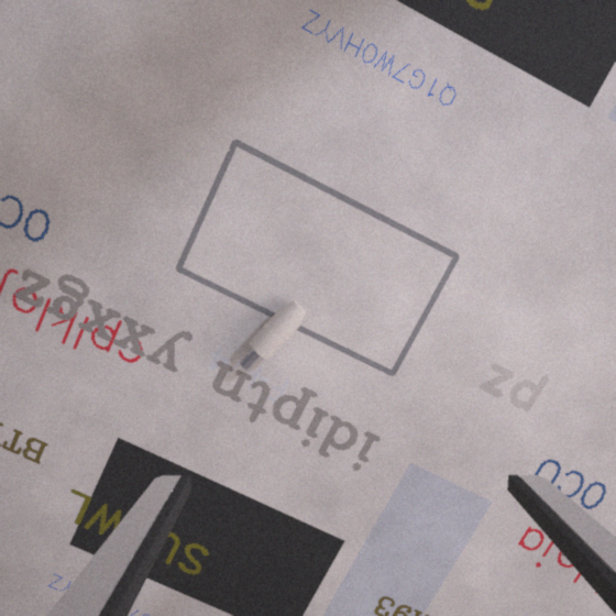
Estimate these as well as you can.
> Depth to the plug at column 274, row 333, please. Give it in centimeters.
Maybe 16.6 centimeters.
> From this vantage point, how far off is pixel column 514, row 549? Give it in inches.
The depth is 7.6 inches.
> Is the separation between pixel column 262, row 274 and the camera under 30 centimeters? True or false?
true
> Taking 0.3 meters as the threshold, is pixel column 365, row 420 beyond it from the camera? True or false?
false
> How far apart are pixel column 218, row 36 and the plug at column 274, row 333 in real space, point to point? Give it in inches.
Close to 5.1 inches.
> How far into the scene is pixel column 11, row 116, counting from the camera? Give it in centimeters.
The camera is 16.6 centimeters from pixel column 11, row 116.
